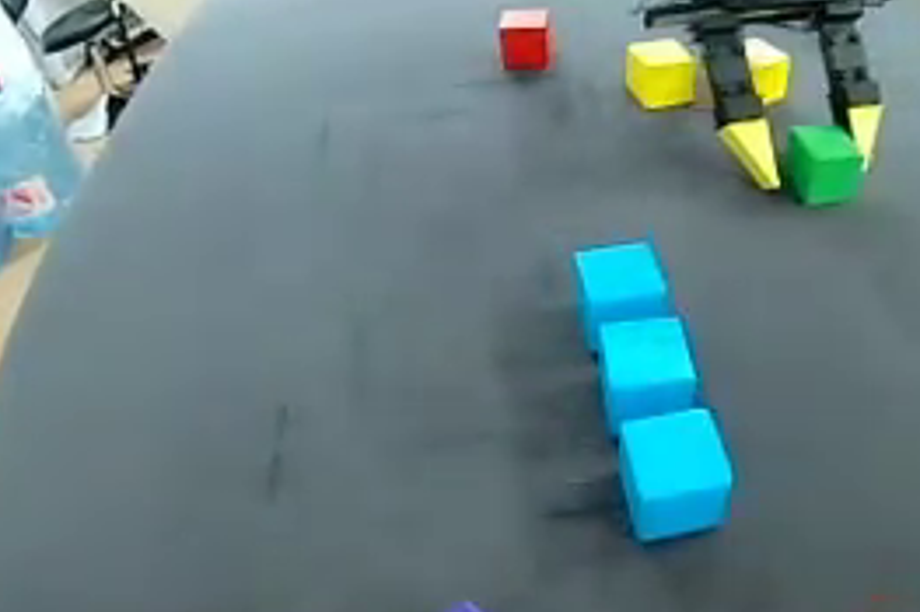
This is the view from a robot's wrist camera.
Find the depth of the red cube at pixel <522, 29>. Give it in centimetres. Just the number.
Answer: 42
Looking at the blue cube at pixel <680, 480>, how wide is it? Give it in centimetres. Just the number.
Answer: 3
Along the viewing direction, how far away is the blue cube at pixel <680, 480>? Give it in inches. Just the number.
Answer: 9
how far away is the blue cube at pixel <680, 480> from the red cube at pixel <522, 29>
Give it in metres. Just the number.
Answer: 0.33
